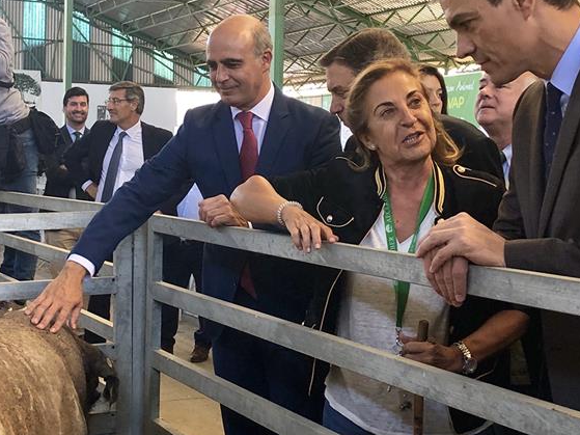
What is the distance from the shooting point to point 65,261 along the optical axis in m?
2.90

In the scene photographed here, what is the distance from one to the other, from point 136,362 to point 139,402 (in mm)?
145

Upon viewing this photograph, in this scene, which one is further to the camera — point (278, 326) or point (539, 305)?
point (278, 326)

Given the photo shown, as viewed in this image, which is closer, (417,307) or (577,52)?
(577,52)

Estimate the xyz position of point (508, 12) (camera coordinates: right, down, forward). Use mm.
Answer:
(469, -440, 1858)

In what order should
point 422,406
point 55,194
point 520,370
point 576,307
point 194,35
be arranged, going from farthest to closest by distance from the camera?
point 194,35 > point 55,194 > point 520,370 > point 422,406 > point 576,307

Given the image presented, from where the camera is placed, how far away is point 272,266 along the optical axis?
2774 mm

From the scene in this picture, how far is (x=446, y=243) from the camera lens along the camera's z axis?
170 centimetres

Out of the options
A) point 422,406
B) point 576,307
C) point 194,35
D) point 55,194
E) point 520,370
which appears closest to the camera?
point 576,307

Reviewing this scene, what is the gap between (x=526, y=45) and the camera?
1.87m

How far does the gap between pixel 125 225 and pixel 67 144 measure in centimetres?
587

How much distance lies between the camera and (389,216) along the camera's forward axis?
238 cm

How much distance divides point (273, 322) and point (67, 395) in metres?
0.74

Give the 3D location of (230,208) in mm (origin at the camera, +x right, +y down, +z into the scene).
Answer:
(-177, -28, 2527)

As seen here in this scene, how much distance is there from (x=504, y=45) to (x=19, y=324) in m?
1.66

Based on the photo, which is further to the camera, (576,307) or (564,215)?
(564,215)

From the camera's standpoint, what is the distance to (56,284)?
2729 mm

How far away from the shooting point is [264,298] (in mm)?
2800

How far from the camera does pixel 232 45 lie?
9.50 feet

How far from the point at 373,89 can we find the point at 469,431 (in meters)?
0.95

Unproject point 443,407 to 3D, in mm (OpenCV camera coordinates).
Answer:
(394, 489, 2248)

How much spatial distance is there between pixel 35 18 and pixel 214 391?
2701 centimetres

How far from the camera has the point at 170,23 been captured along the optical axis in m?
26.6
